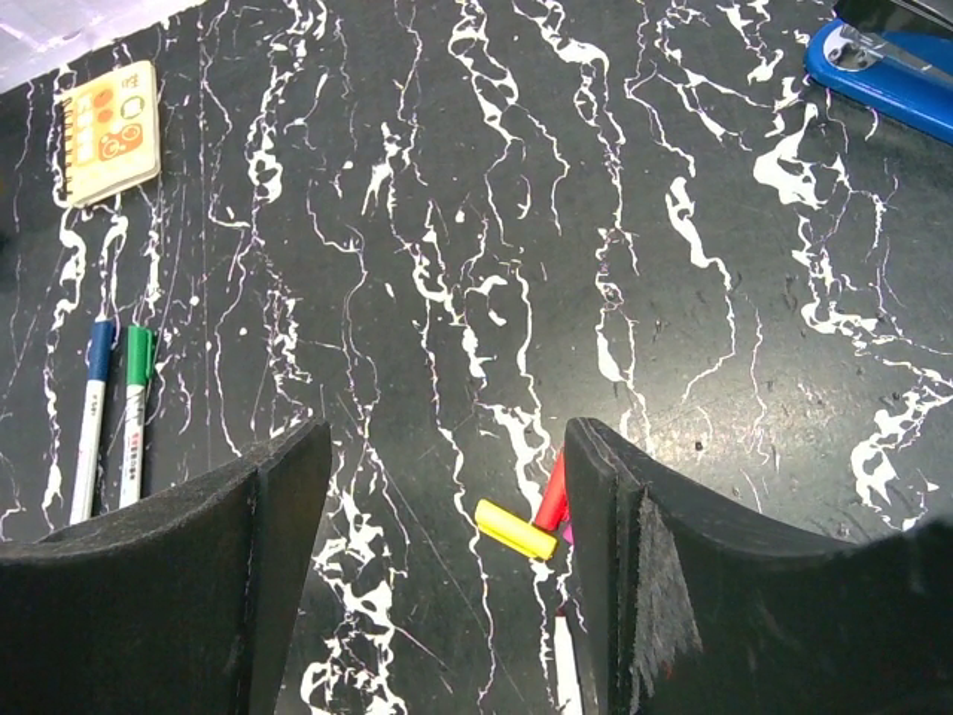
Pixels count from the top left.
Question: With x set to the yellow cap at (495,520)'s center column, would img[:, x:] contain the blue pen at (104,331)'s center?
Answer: No.

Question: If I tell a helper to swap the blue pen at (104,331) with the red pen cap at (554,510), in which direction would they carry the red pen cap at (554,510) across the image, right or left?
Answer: Left.

